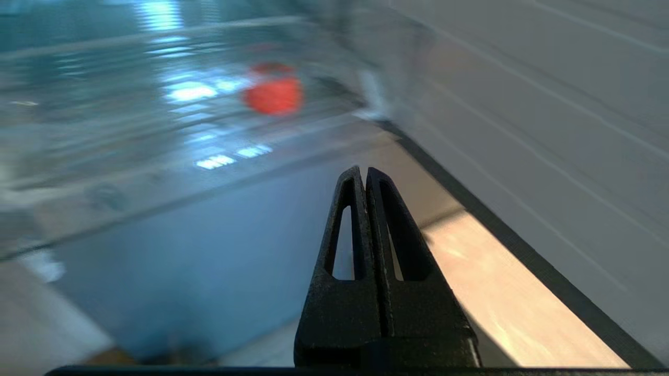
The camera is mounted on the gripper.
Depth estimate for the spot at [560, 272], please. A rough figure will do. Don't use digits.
three hundred fifty-nine millimetres
